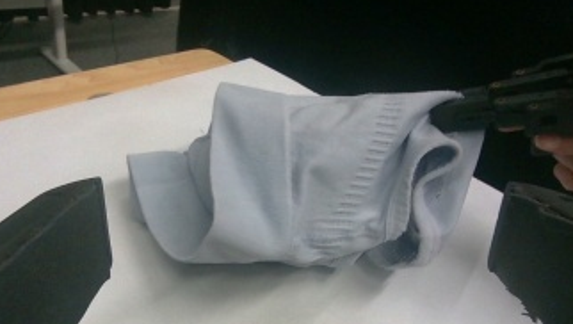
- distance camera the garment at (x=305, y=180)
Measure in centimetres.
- 24.9 centimetres
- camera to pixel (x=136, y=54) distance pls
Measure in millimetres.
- 1945 millimetres
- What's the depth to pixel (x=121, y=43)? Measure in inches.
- 79.0 inches
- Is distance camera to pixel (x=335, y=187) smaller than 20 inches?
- Yep
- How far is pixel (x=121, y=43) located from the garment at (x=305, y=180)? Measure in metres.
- 2.064 metres
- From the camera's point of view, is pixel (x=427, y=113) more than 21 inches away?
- Nope
